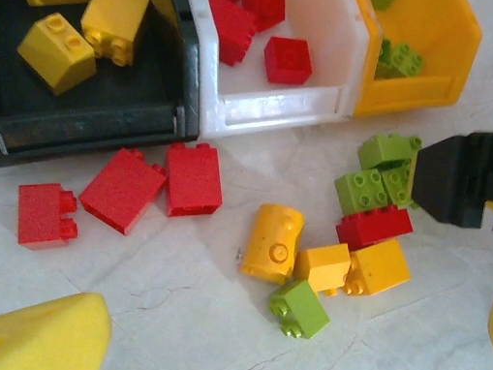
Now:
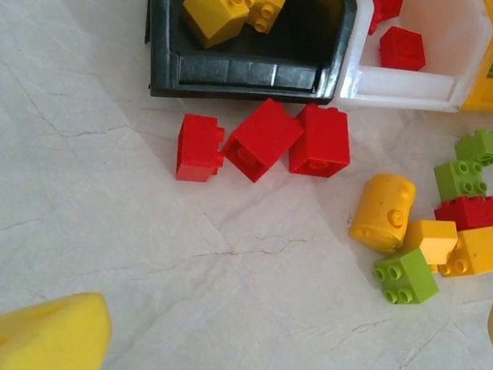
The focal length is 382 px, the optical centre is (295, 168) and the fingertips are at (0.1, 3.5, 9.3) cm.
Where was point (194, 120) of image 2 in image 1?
[31, 191]
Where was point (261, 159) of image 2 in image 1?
[117, 219]
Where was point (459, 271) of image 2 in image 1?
[357, 292]
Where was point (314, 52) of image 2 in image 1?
[174, 86]
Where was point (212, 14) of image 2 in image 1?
[51, 60]
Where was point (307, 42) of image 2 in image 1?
[171, 71]
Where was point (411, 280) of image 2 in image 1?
[297, 316]
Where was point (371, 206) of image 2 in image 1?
[254, 242]
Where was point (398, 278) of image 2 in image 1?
[284, 315]
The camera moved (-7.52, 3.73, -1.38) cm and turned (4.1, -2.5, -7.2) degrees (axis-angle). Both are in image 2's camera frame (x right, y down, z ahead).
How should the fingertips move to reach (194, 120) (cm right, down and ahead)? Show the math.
Same point in image 1: (31, 191)
Lens distortion: small
With the camera's turn undone = (31, 191) rotated by (-4.1, 2.5, 7.2) degrees = (52, 186)
Parallax in x = 52 − 194 = -142 px
Pixels from centre = 52 − 295 = -243 px
Depth = (focal length × move right − pixels from centre × move ahead) ÷ parallax = (382 × (-7.52) − (-243) × (-1.38)) ÷ (-142) = (-2872.64 − 335.34) ÷ (-142) = -3207.98 ÷ (-142) = 22.6 cm
Right of the camera = (x − centre x) × depth ÷ focal length = (194 − 295) × 22.6 ÷ 382 = -6.0 cm
Down from the camera = (y − centre y) × depth ÷ focal length = (120 − 168) × 22.6 ÷ 382 = -2.8 cm
From the fingertips = (right, down, depth) − fingertips = (-6.0, -2.8, 22.6) − (0.1, 3.5, 9.3) = (-6.1, -6.3, 13.3) cm
Is that point where the fingertips would close? no
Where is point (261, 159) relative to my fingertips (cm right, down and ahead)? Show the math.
Same point in image 1: (117, 219)
Lens distortion: small
With the camera's turn undone = (117, 219) rotated by (-4.1, 2.5, 7.2) degrees = (129, 224)
Parallax in x = 129 − 261 = -132 px
Pixels from centre = 129 − 295 = -166 px
Depth = (focal length × move right − pixels from centre × move ahead) ÷ parallax = (382 × (-7.52) − (-166) × (-1.38)) ÷ (-132) = (-2872.64 − 229.08) ÷ (-132) = -3101.72 ÷ (-132) = 23.5 cm
Right of the camera = (x − centre x) × depth ÷ focal length = (261 − 295) × 23.5 ÷ 382 = -2.1 cm
Down from the camera = (y − centre y) × depth ÷ focal length = (159 − 168) × 23.5 ÷ 382 = -0.6 cm
From the fingertips = (right, down, depth) − fingertips = (-2.1, -0.6, 23.5) − (0.1, 3.5, 9.3) = (-2.2, -4.1, 14.2) cm
Is that point where the fingertips would close? no
